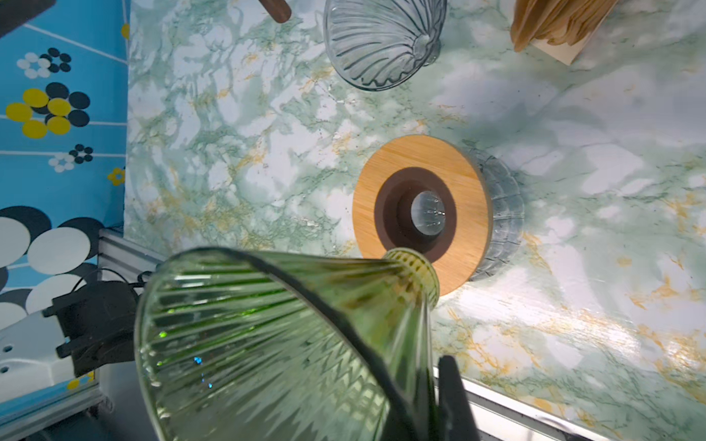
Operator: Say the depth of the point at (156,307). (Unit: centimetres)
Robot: 11.2 cm
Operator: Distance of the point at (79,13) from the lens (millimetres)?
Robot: 665 mm
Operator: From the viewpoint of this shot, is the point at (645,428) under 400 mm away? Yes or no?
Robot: yes
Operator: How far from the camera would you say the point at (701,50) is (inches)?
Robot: 7.1 in
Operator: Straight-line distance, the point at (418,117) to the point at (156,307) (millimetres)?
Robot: 271 mm
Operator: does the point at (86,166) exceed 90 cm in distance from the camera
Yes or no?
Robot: no
